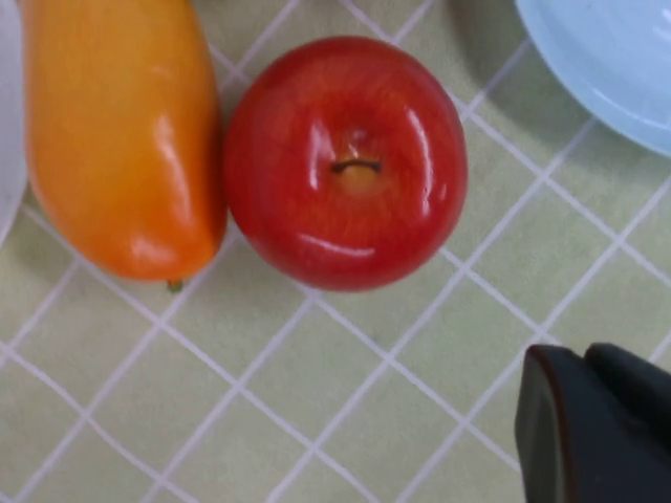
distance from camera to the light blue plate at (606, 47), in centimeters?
About 25 cm from the camera.
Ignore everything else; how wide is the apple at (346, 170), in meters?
Looks like 0.07 m.
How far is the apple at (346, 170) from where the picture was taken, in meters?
It's about 0.18 m away.
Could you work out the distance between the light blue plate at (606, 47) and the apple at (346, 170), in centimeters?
Close to 13 cm.
